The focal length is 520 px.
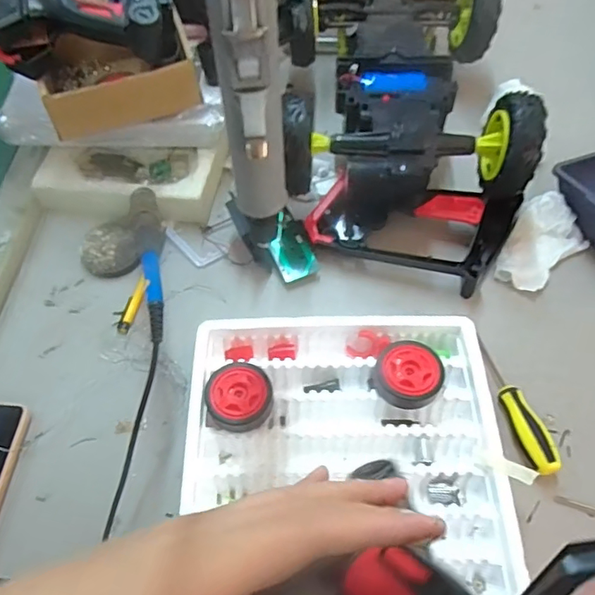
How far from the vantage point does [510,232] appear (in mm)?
577

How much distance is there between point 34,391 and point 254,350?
21.6cm

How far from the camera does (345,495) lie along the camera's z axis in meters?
0.204

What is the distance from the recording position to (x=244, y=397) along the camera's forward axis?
16.66 inches

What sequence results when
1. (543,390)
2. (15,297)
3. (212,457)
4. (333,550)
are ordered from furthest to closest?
1. (15,297)
2. (543,390)
3. (212,457)
4. (333,550)

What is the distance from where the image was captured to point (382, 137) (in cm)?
53.2

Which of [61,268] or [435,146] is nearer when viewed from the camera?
[435,146]

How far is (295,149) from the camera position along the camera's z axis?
1.667 ft

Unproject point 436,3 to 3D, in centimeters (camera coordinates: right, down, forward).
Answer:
(17.2, -36.4, 71.0)

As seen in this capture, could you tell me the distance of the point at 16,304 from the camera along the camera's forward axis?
0.537 meters

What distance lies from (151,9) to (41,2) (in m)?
0.108

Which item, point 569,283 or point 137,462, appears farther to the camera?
point 569,283

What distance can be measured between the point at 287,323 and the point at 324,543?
1.082 ft

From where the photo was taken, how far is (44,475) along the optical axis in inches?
17.19

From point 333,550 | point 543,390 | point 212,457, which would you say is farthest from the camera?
point 543,390

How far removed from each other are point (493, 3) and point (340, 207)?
311 mm

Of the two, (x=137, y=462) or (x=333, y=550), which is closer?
(x=333, y=550)

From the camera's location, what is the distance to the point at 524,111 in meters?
0.493

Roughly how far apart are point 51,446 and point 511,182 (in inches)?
19.71

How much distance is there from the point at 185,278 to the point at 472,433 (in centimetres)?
32.8

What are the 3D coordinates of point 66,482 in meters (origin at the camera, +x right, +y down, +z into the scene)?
(-0.208, 0.167, 0.439)

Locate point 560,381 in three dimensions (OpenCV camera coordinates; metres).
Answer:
(0.246, 0.081, 0.492)

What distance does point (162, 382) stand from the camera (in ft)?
1.596
